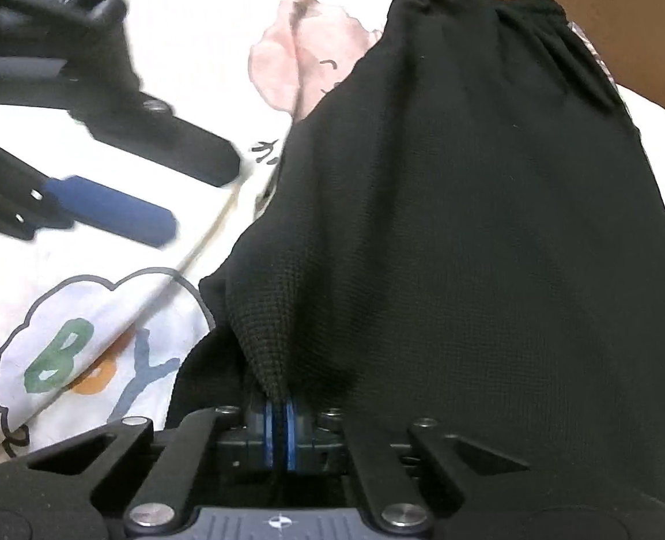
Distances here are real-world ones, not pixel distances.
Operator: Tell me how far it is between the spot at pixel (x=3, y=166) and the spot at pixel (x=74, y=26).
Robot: 9.0 centimetres.
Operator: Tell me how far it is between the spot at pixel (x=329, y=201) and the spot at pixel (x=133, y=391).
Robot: 14.5 centimetres.
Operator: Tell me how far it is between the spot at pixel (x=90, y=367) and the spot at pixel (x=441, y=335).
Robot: 18.7 centimetres.
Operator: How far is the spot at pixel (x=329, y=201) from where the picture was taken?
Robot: 23.1 centimetres.
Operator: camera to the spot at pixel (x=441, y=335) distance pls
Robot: 21.8 centimetres.
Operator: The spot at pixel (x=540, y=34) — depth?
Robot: 32.0 centimetres.
